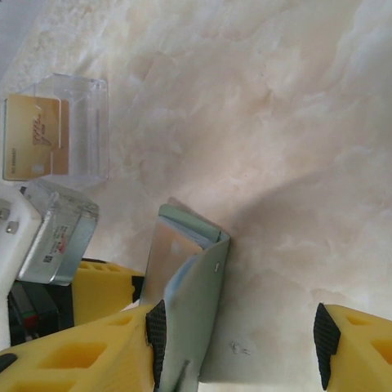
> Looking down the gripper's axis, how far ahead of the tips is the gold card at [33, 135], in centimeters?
Estimated 25 cm.
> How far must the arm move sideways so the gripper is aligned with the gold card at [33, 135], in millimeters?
Approximately 204 mm to the left.
